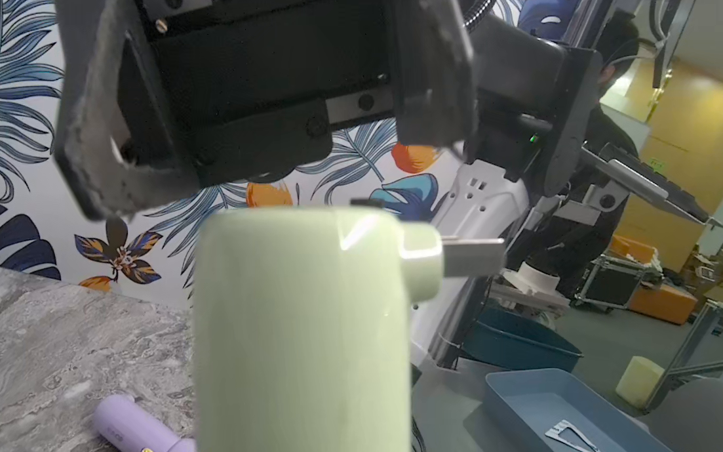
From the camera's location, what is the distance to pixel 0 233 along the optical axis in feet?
1.992

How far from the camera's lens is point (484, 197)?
1.445ft

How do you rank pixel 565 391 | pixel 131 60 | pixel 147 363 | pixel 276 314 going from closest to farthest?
1. pixel 276 314
2. pixel 131 60
3. pixel 147 363
4. pixel 565 391

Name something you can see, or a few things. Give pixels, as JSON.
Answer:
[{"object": "plug", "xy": [443, 253]}]

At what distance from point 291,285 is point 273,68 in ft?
0.335

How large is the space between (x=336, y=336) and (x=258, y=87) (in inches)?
4.15

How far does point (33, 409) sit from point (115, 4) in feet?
1.368

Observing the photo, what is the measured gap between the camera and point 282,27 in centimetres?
14.1

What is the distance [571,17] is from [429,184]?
0.944 feet

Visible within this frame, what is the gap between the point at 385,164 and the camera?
0.696 metres

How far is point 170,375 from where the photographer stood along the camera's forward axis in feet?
1.591

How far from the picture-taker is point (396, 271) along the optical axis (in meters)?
0.069

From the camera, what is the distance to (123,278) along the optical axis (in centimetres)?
66.5

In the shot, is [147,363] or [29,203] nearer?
[147,363]

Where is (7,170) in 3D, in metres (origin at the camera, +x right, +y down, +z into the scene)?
(-0.518, -0.077, 0.587)

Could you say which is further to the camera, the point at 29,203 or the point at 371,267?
the point at 29,203

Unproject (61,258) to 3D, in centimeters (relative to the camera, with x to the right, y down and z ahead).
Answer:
(-47.3, 4.7, 63.6)

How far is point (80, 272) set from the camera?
25.53 inches
